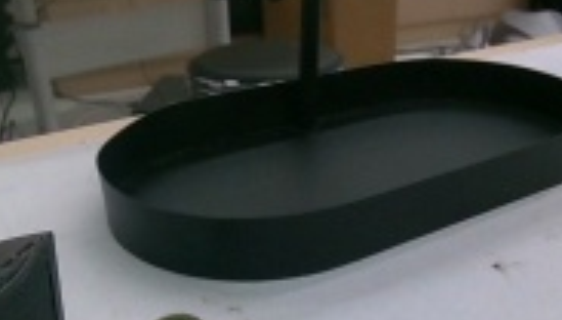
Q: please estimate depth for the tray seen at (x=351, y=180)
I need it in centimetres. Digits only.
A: 36.6
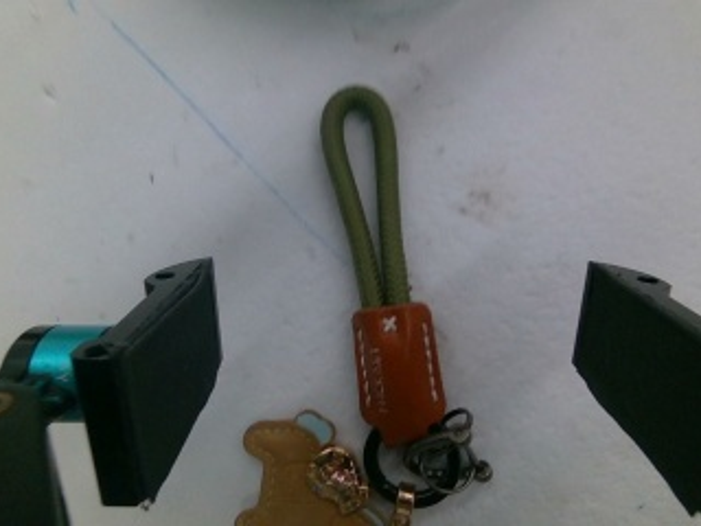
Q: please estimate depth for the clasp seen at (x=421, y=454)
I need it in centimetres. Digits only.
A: 13.0
